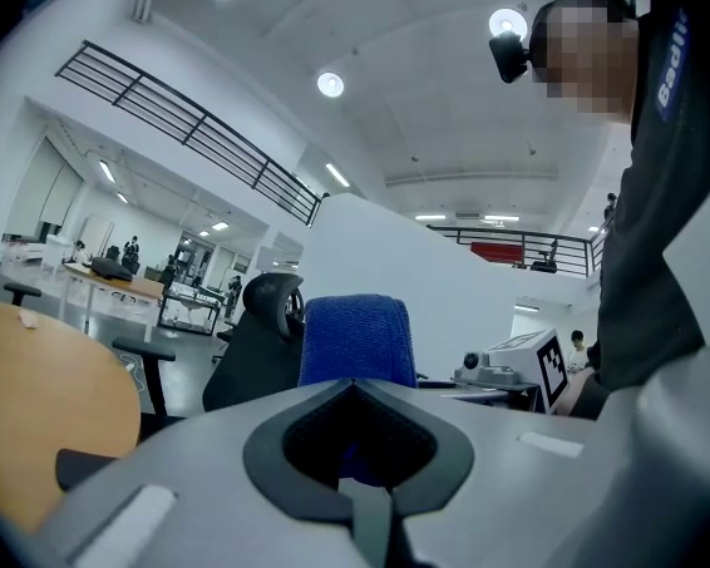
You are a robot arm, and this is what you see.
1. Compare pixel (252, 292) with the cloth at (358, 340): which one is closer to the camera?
The cloth at (358, 340)
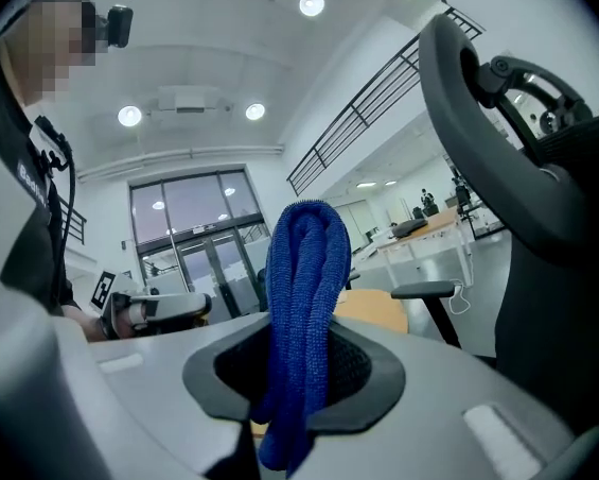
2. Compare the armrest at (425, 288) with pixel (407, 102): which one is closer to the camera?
The armrest at (425, 288)
